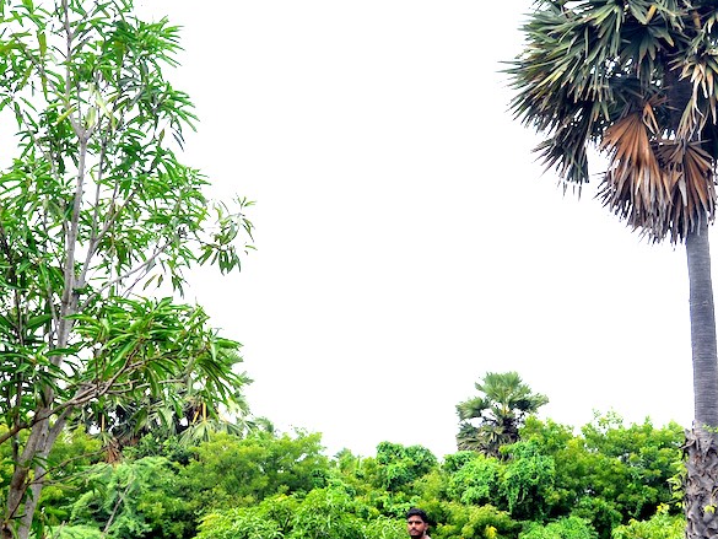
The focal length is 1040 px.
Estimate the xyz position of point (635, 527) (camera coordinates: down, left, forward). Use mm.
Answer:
(5135, -5471, 20740)

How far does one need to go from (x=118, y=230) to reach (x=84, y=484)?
5.33 feet

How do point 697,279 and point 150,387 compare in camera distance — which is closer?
point 150,387

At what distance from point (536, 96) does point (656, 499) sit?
44.9ft

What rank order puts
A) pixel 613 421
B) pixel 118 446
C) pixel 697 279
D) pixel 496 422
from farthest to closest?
pixel 496 422 > pixel 613 421 > pixel 697 279 > pixel 118 446

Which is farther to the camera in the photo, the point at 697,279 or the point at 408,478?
the point at 408,478

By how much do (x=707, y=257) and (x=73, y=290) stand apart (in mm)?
10776

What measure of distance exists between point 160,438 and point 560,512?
52.4ft

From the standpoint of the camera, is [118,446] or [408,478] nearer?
[118,446]

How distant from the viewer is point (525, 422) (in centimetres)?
2772

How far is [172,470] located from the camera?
32.5 metres

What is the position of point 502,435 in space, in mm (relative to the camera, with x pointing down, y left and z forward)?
(5201, -4469, 32550)

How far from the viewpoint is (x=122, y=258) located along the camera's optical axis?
6.51m

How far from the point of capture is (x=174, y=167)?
637 centimetres

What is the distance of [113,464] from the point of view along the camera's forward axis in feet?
21.7

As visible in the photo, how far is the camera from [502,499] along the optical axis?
25.5 m

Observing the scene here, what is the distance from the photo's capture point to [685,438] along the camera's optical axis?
46.9 feet

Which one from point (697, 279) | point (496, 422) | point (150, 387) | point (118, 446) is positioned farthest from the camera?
point (496, 422)

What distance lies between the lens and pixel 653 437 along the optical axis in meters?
26.9

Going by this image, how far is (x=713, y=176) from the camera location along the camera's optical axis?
15.2 metres

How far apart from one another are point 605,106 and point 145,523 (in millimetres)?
19437

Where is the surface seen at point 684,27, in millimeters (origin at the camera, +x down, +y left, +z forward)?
(-3397, -4578, 15316)

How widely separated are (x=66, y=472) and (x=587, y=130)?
469 inches
